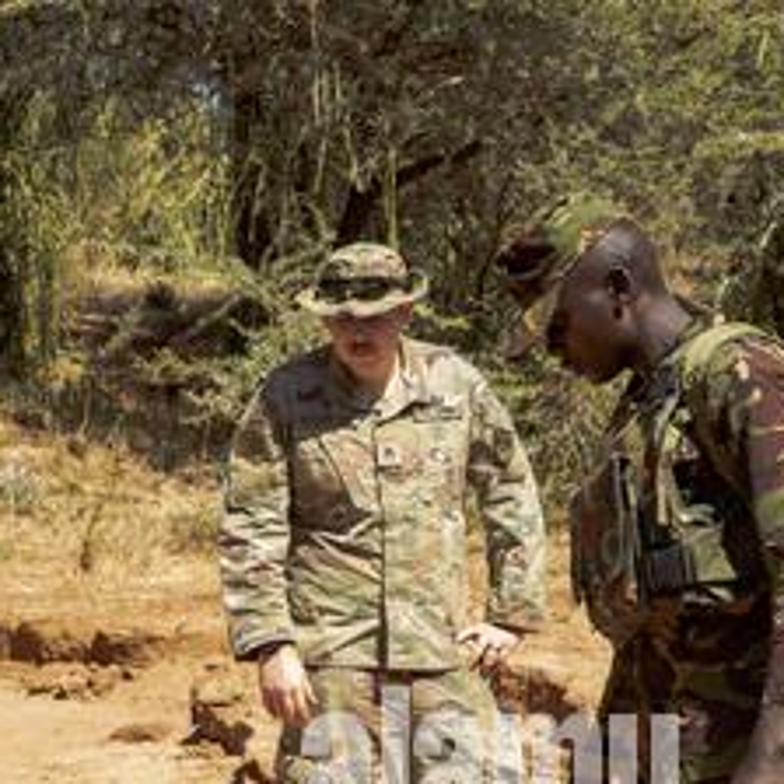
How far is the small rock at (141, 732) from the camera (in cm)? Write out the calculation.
Edges: (109, 734), (166, 733)
True size ≈ 19.7 cm
Size in pixels = √((166 - 109)² + (734 - 733)²) = 57 px
Focal length ≈ 3550 px
Depth = focal length · true size / size in pixels = 3550 · 19.7 / 57 = 1226.9 cm
